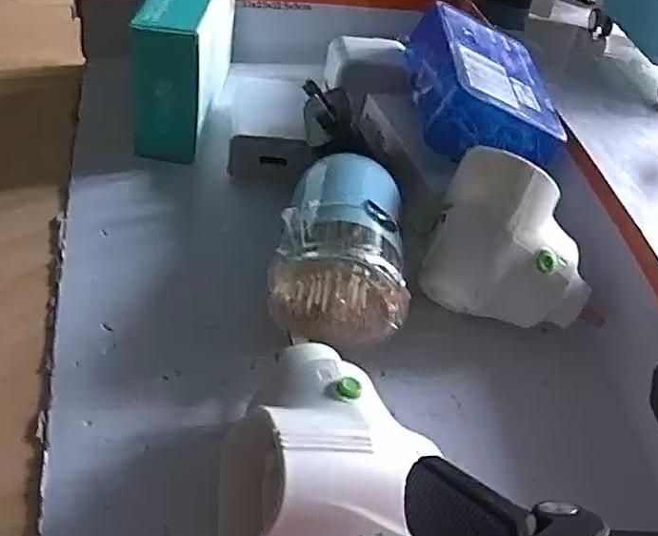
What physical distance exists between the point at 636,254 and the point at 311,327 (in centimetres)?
13.4

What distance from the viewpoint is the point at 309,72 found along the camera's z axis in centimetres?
38.5

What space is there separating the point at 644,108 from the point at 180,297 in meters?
1.28

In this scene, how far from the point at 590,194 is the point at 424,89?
83mm

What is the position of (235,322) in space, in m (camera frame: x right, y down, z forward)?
(-0.033, 0.020, 0.252)

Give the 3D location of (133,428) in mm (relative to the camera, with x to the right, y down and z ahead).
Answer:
(-61, 51, 214)

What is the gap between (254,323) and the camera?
0.25 meters

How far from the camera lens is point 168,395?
8.87 inches

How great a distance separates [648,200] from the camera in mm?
1064

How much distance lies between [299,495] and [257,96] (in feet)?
0.68

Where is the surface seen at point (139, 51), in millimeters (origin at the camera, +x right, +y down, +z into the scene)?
(-74, -89, 273)

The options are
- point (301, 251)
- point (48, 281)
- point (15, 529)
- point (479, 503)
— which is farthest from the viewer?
point (48, 281)

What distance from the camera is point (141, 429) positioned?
21.5 centimetres

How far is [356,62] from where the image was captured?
32.7 cm

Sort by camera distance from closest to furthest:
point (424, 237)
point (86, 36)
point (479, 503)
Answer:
point (479, 503), point (424, 237), point (86, 36)

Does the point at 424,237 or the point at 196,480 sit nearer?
the point at 196,480

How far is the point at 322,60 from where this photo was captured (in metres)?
0.39

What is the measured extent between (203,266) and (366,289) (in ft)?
0.24

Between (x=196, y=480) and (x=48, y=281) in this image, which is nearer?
(x=196, y=480)

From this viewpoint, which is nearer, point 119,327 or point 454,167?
point 119,327

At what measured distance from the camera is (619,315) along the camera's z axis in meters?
0.26

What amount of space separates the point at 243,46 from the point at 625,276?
9.18 inches

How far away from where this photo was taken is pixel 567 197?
0.983 feet
